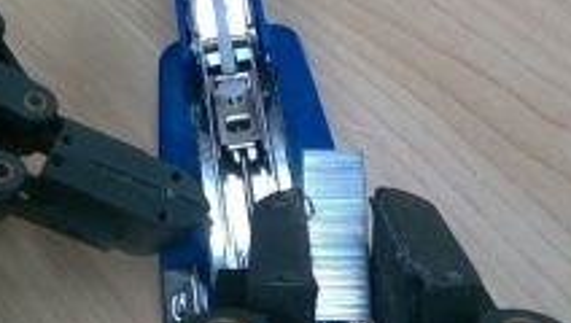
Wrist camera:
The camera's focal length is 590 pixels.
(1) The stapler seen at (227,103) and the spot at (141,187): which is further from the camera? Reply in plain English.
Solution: Checking the stapler seen at (227,103) against the spot at (141,187), the farther from the camera turns out to be the stapler seen at (227,103).
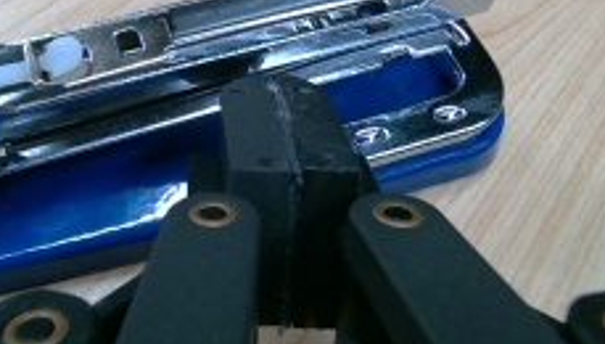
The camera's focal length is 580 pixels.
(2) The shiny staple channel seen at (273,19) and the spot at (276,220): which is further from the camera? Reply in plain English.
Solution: Checking the shiny staple channel seen at (273,19) against the spot at (276,220), the farther from the camera turns out to be the shiny staple channel seen at (273,19).
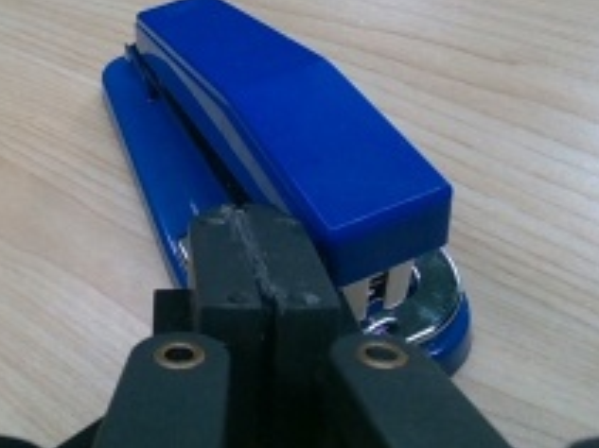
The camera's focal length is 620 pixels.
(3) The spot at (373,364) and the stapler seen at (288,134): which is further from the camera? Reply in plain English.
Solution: Checking the spot at (373,364) against the stapler seen at (288,134), the farther from the camera turns out to be the stapler seen at (288,134).
